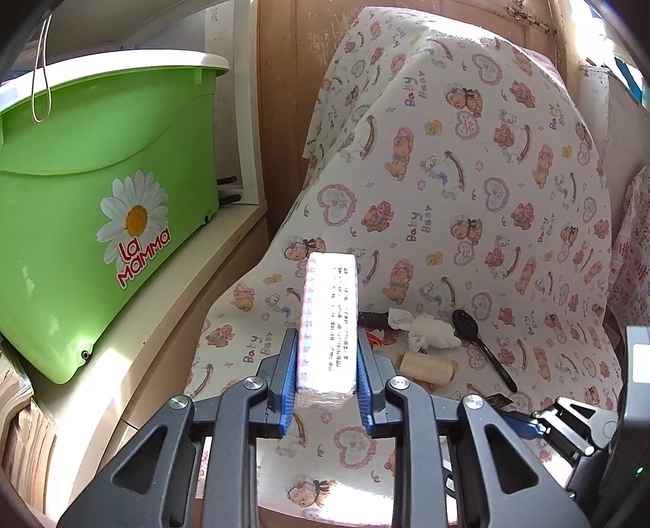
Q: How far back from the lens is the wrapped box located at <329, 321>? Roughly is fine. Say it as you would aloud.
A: Eleven centimetres
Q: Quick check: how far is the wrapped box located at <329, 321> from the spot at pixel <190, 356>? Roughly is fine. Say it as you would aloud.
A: Twenty-six centimetres
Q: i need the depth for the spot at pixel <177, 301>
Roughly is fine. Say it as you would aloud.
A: Twenty-five centimetres
